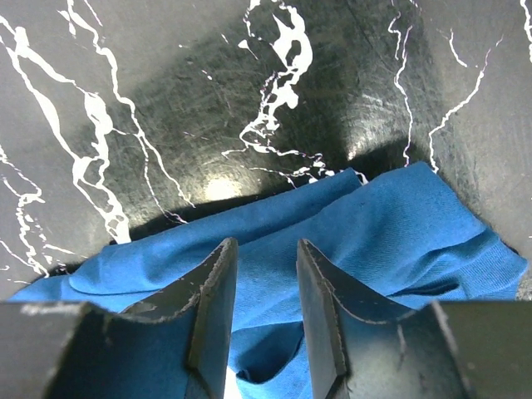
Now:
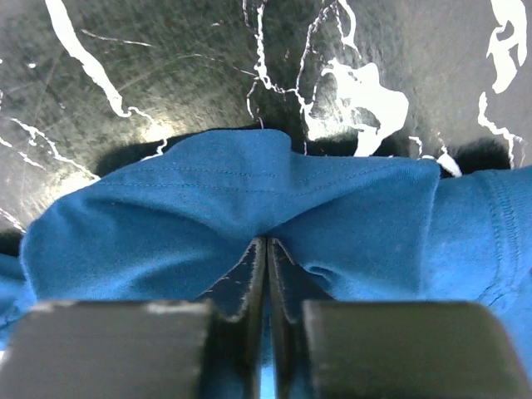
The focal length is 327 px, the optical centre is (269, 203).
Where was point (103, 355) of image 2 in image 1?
on the gripper
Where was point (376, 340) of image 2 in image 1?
on the gripper
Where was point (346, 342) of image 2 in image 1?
on the gripper
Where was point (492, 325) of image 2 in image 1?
on the gripper
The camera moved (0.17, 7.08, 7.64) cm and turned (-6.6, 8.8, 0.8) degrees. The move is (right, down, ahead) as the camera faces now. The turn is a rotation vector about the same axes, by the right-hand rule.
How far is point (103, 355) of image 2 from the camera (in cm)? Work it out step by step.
Same point in image 1: it moves with the camera, so can't triangulate
Depth ≈ 3.1 cm
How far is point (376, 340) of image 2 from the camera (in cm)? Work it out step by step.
Same point in image 1: it moves with the camera, so can't triangulate
Depth ≈ 3.1 cm
